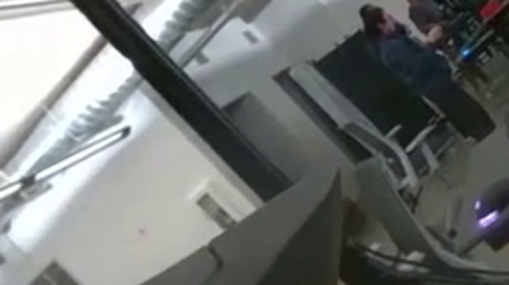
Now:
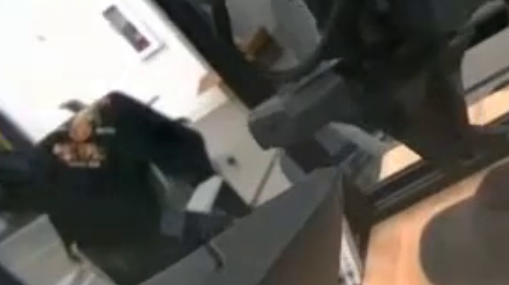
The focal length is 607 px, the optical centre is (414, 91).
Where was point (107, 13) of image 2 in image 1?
[200, 202]
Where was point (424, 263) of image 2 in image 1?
out of view
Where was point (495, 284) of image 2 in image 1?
out of view
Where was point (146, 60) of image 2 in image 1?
hidden
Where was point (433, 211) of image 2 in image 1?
out of view
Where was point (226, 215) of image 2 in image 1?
out of view
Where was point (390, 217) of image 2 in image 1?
out of view
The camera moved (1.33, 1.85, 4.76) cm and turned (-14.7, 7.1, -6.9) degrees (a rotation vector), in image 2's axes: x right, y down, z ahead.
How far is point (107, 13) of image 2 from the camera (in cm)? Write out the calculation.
Match in image 1: (200, 202)
Lens distortion: small
With the camera's turn undone = (200, 202) rotated by (14.7, -7.1, 6.9) degrees = (110, 14)
Disparity in x = 110 - 107 = 3 px, too small to triangulate
Depth by eye ~ 477.2 cm
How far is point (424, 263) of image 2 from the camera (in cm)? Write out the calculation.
Match in image 1: out of view, so can't triangulate
Depth by eye ~ 68.4 cm
